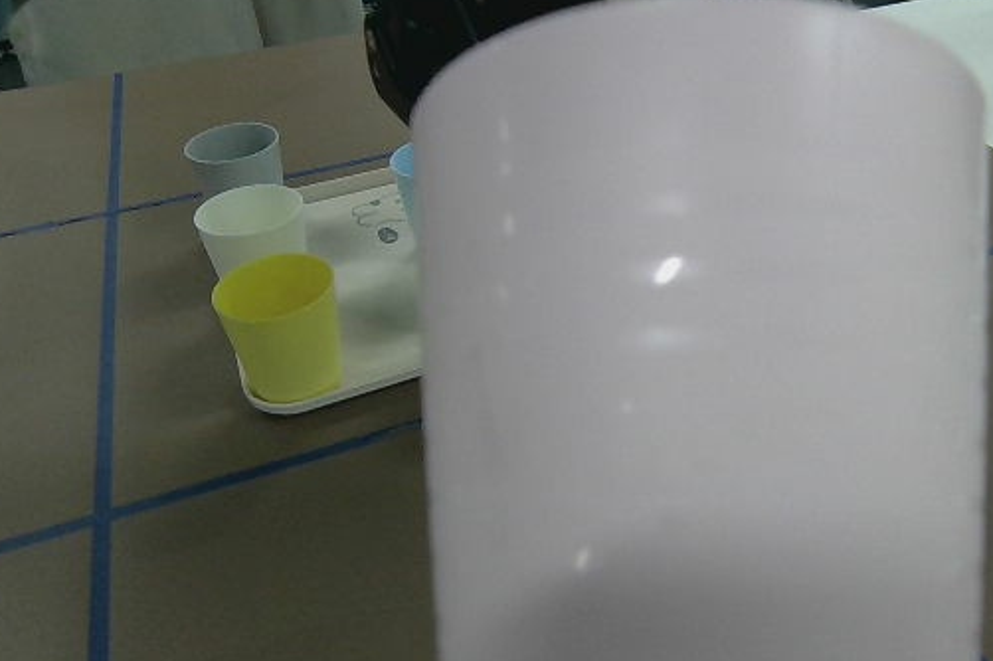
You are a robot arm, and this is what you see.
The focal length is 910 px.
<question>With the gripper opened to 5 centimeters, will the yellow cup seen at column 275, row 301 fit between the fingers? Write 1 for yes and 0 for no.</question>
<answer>0</answer>
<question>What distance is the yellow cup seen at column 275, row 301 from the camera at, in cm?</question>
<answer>62.0 centimeters</answer>
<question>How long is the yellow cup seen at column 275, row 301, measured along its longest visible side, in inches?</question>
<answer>3.9 inches</answer>
